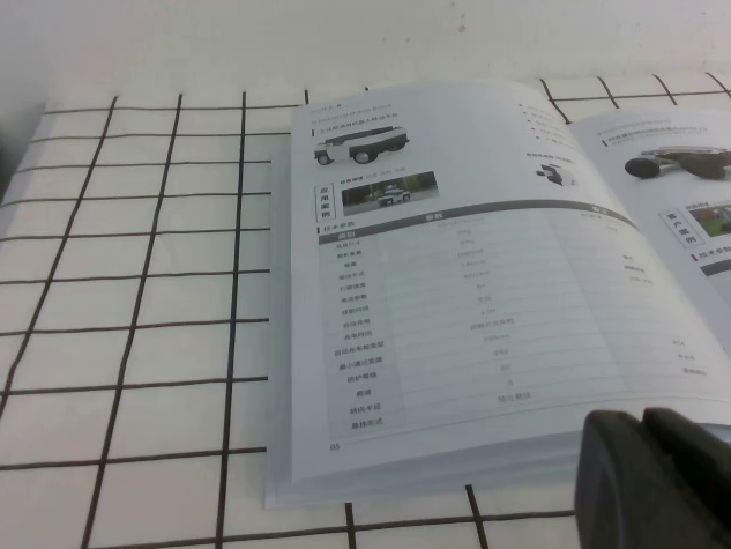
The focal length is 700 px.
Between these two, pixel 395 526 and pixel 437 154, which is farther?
pixel 437 154

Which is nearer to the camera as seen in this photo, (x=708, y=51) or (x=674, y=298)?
(x=674, y=298)

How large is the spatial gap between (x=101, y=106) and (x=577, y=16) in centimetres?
38.5

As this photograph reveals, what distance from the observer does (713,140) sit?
0.480 meters

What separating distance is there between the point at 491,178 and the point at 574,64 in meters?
0.257

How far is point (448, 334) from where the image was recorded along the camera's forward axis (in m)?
0.323

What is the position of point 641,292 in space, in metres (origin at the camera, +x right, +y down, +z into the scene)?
(0.131, 0.009, 0.334)

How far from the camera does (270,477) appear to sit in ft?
0.939

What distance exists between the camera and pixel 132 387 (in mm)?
323

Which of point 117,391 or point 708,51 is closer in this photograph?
point 117,391

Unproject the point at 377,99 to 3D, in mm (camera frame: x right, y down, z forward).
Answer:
(8, -126, 507)

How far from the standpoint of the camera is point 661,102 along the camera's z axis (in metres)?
0.571

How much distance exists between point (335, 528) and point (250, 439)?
0.056m

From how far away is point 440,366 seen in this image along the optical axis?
0.311 metres

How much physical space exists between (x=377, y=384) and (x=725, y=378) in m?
0.150

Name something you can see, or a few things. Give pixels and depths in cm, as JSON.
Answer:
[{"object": "page", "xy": [688, 194], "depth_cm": 42.9}, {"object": "book", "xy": [459, 262], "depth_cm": 35.3}]

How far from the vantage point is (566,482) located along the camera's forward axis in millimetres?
288

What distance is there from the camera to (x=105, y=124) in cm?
51.8
